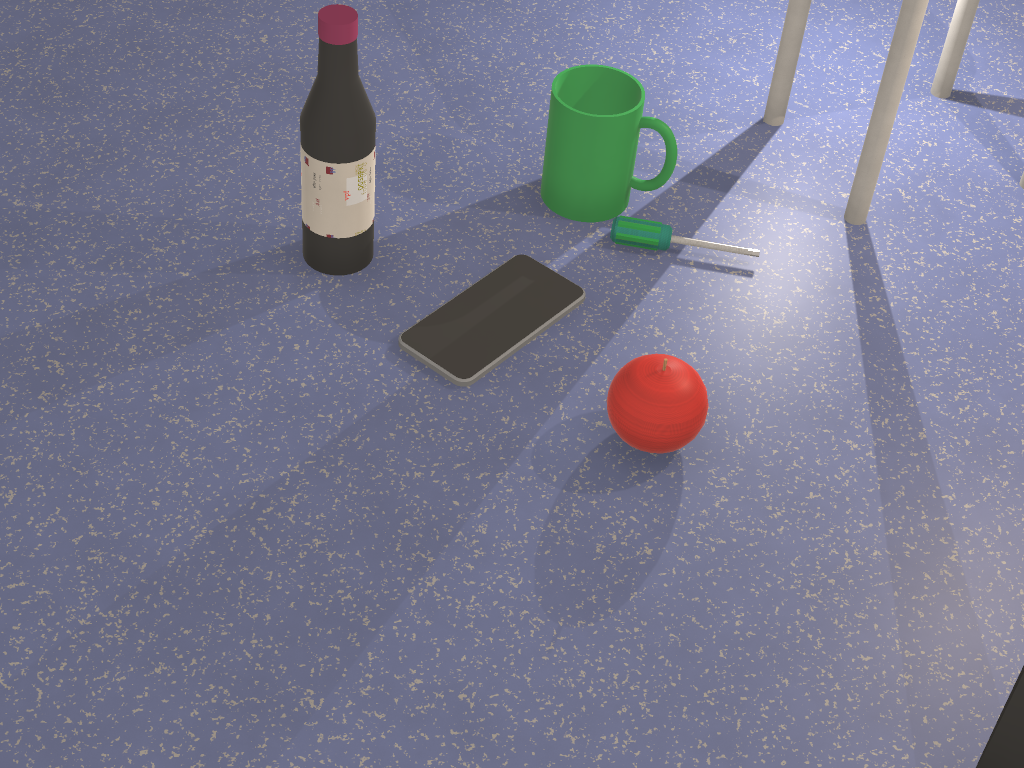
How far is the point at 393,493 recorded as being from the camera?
3.842 feet

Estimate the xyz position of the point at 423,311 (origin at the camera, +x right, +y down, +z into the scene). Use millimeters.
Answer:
(-73, -60, 1319)

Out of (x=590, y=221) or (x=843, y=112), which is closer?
(x=590, y=221)

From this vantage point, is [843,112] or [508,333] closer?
[508,333]

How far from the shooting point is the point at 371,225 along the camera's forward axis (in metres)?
1.333

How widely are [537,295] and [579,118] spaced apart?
6.13 inches

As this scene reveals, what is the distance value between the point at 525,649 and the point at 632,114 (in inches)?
19.77

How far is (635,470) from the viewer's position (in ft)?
3.957

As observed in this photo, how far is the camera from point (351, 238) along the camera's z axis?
132.0cm

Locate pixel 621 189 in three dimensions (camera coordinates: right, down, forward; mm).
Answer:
(97, -172, 1412)

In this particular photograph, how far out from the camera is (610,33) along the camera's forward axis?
165.5 centimetres

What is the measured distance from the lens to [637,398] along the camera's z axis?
3.860 ft

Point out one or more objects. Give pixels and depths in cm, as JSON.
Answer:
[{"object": "phone", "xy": [491, 320], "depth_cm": 130.5}, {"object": "bottle", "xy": [338, 153], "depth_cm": 125.8}]

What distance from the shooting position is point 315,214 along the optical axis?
1305 millimetres

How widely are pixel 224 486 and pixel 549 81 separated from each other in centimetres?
61.2

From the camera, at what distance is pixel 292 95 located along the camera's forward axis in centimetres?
153.1

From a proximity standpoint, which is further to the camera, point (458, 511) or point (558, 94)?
point (558, 94)

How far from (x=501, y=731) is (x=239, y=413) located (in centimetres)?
34.1
